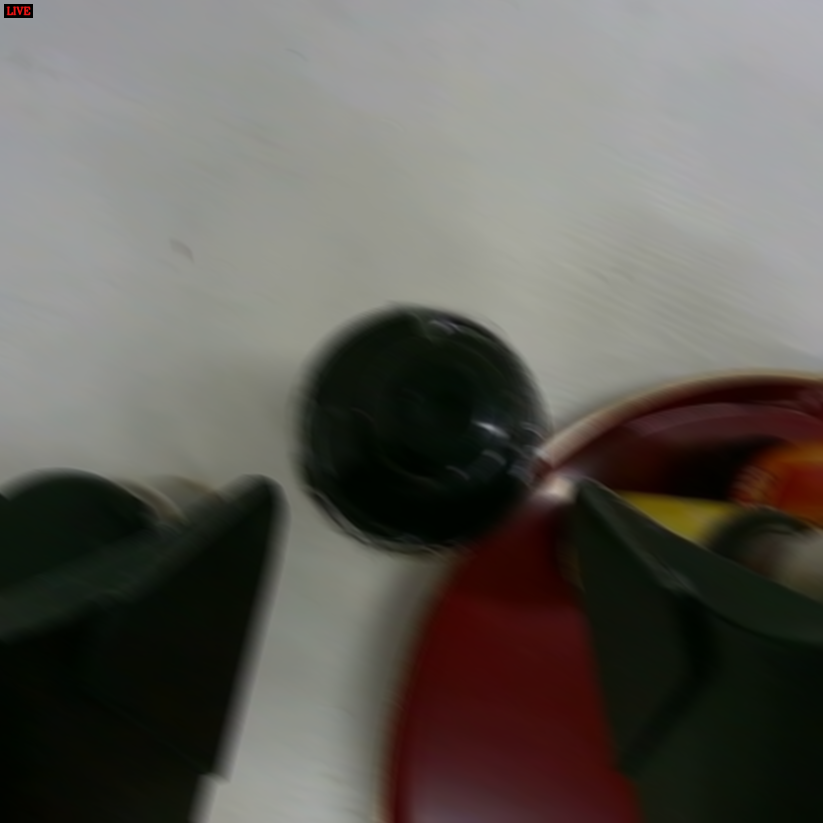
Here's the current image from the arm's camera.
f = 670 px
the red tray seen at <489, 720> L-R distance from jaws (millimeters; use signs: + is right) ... 23
